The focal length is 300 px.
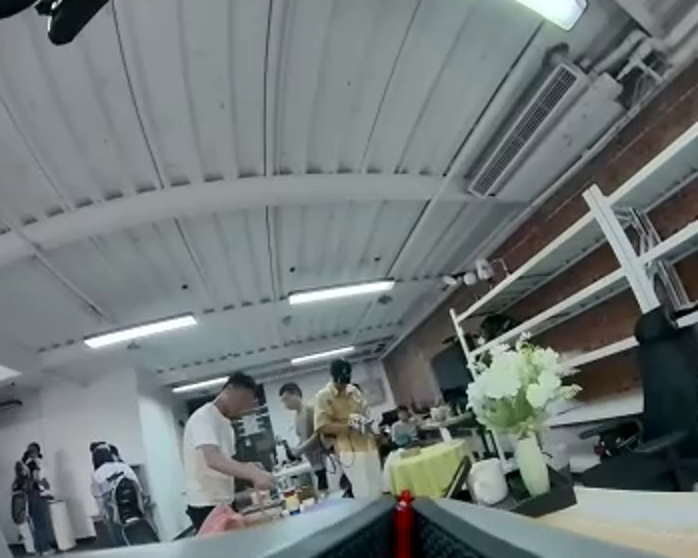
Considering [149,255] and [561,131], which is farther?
[149,255]

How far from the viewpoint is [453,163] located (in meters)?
2.48

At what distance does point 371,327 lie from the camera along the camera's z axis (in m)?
5.35

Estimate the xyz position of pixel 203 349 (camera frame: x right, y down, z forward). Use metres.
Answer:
(-2.308, 1.004, 4.566)

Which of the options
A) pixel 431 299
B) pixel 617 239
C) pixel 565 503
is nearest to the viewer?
pixel 565 503

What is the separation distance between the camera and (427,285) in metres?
4.50

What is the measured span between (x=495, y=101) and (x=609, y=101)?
81.8 cm

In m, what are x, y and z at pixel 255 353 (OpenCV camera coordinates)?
(-1.680, 1.245, 5.230)

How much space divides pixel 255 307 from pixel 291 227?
58.86 inches

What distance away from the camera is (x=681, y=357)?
2.616ft

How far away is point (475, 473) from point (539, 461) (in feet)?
0.48

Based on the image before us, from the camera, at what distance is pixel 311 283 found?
12.400 ft

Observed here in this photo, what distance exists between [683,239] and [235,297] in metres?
4.01

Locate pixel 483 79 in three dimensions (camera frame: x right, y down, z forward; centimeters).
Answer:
(81.5, -138.2, 179.9)

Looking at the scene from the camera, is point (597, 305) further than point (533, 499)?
Yes

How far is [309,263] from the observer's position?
3395mm

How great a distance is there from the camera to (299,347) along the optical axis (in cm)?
520.8

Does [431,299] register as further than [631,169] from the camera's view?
Yes

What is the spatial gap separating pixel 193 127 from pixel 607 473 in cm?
290.6

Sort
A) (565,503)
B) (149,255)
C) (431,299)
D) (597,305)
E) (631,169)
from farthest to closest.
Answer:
(431,299) > (149,255) > (597,305) > (631,169) > (565,503)

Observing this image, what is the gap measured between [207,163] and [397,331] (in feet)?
13.52

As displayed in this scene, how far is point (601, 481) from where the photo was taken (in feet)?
2.78

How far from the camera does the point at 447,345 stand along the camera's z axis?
381.7 cm
